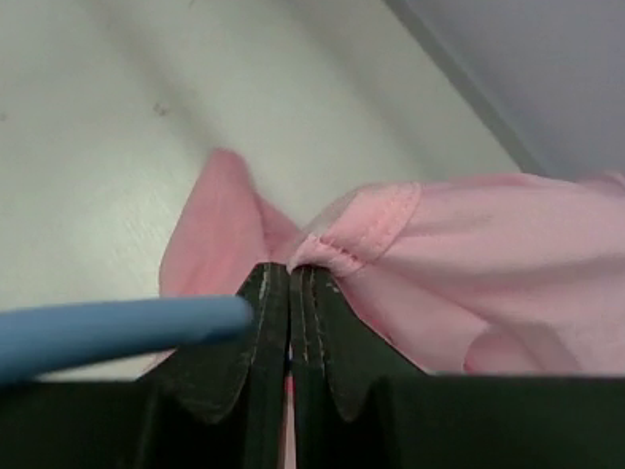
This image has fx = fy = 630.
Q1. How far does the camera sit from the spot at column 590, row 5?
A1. 0.532 metres

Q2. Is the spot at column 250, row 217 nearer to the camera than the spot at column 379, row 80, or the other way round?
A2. The spot at column 250, row 217

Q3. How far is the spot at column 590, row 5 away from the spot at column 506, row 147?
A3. 0.174 metres

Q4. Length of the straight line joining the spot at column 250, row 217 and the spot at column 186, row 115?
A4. 0.123 metres

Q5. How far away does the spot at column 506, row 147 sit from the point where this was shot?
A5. 0.667 metres

